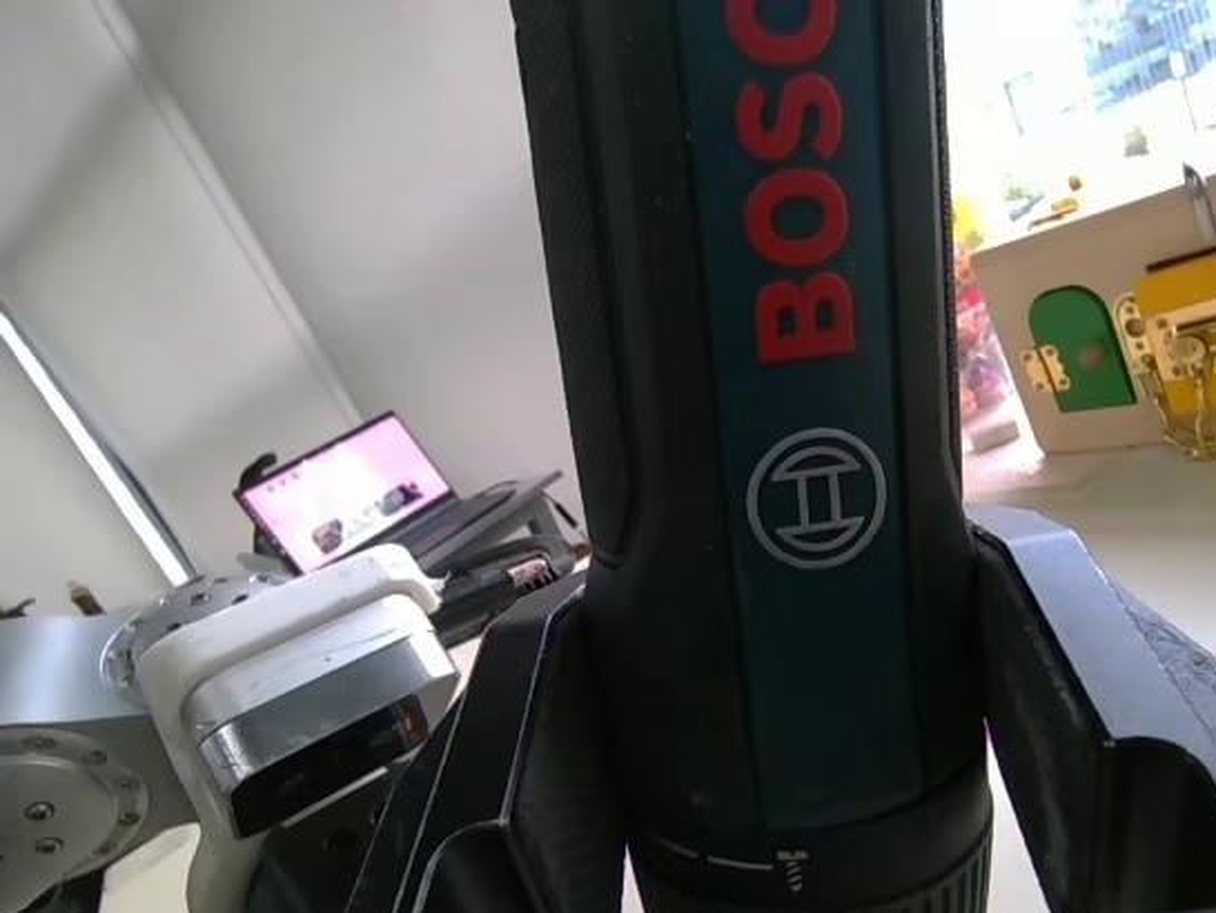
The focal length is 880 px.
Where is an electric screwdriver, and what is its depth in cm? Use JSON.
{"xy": [740, 154], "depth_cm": 6.1}
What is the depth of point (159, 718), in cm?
15.6
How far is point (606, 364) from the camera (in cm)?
6.8
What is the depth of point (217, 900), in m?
0.179
